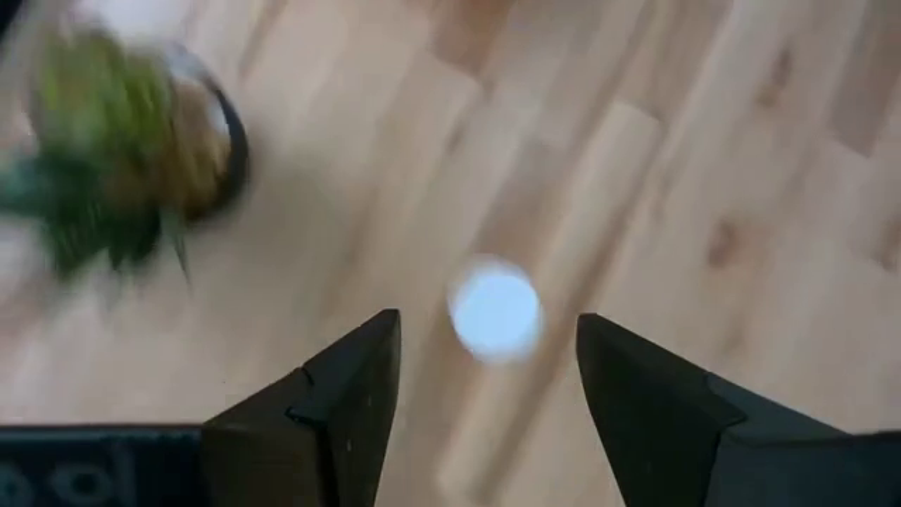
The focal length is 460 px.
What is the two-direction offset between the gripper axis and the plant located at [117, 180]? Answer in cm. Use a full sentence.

To center the plant located at [117, 180] on the tool axis, the gripper moves 15.0 cm left and 2.1 cm up.

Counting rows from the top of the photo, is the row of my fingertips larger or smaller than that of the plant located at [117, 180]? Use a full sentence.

The row number is larger for the fingertips.

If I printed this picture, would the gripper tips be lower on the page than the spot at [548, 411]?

No.

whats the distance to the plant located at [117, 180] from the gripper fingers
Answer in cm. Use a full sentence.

The Euclidean distance from the gripper fingertips to the plant located at [117, 180] is 17.6 cm.

